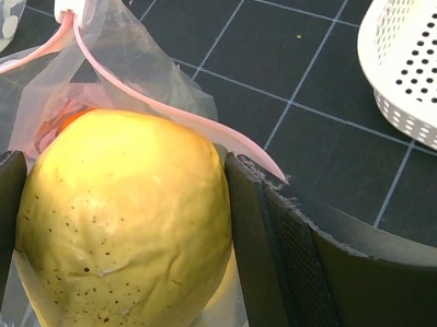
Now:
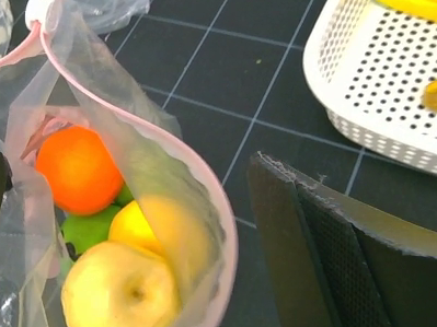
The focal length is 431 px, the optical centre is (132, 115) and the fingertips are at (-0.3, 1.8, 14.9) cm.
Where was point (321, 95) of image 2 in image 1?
[373, 79]
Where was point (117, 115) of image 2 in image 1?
[151, 106]
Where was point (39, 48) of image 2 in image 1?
[72, 41]
